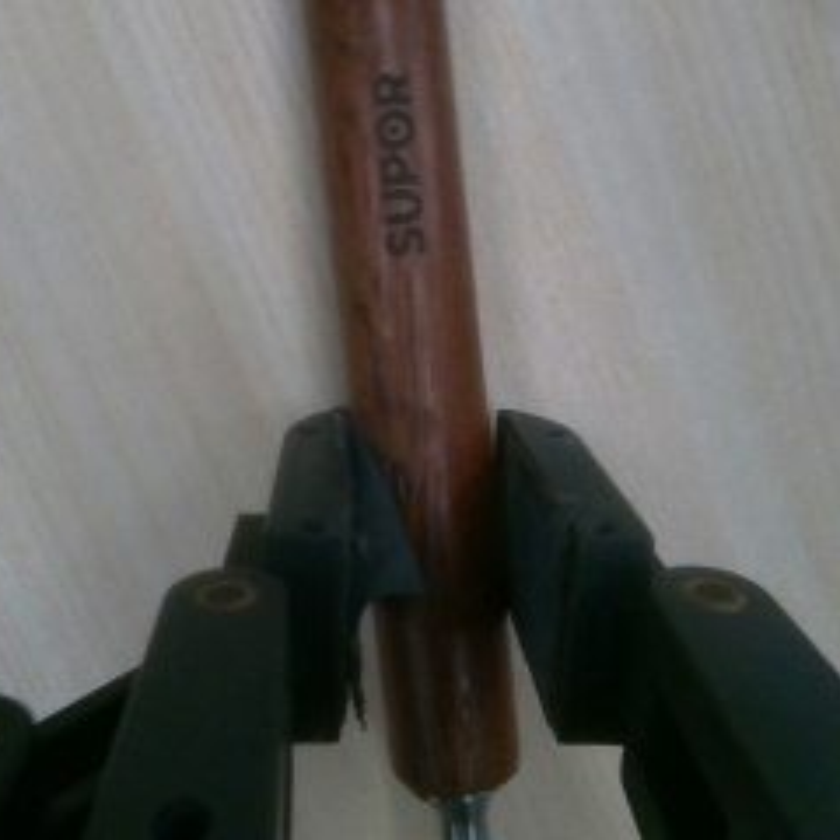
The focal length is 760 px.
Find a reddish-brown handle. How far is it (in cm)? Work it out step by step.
Pixel: (383, 64)
Endpoints: (353, 402), (482, 387)
Size in pixels = sqrt((482 - 353)^2 + (402 - 387)^2) = 130 px
Physical size: about 1.4 cm
Depth = focal length * physical size / size in pixels = 760 * 1.4 / 130 = 8.2 cm
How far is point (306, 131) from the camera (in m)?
0.109
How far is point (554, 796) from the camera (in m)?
0.119
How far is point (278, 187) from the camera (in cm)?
10.9
